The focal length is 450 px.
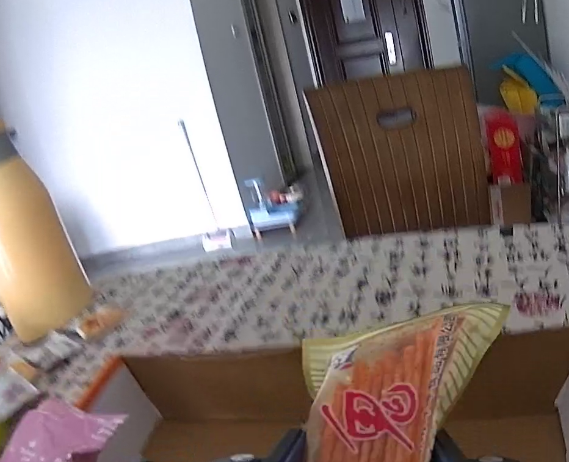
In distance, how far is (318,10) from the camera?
4.340 meters

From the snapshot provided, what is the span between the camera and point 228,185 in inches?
112.45

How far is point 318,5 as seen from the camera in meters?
4.317

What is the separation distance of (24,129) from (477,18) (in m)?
3.262

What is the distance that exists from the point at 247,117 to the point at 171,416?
2948 millimetres

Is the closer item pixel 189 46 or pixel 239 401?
pixel 239 401

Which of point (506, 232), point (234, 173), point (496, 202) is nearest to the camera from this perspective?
point (506, 232)

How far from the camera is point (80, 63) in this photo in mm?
2761

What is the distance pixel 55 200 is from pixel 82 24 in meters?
1.358

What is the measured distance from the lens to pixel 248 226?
2.926 metres

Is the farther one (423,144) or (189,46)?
(189,46)

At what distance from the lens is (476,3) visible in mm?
2406

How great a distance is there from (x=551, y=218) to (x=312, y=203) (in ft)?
5.822

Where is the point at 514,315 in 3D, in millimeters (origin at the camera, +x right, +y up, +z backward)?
(194, -66, -344)

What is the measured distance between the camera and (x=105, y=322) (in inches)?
21.23

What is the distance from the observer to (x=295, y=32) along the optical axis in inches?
165.68

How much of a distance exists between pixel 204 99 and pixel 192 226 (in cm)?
85.8

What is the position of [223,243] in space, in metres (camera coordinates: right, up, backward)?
(-0.397, -0.071, -2.966)

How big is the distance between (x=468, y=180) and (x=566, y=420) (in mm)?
899

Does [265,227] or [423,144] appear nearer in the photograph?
[423,144]

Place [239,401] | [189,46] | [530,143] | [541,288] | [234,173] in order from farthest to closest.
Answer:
1. [234,173]
2. [189,46]
3. [530,143]
4. [541,288]
5. [239,401]

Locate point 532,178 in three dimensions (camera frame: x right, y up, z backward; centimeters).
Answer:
(100.9, 26.2, -169.6)

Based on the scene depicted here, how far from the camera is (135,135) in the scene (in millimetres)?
2867
